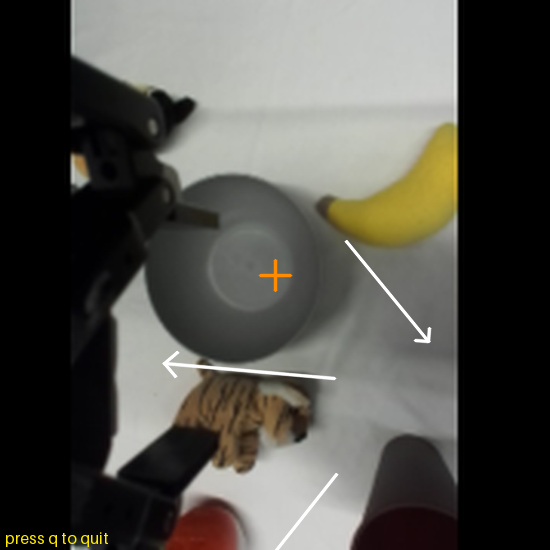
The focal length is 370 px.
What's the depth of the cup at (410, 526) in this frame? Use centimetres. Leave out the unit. 32.9
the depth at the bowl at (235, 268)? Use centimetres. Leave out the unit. 40.0
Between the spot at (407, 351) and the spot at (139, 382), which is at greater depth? spot at (139, 382)
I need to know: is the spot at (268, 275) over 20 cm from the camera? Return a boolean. true
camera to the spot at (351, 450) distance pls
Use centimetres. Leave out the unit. 38.2
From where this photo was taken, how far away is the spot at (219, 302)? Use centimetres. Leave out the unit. 40.1
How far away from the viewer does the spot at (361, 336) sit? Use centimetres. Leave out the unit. 37.5
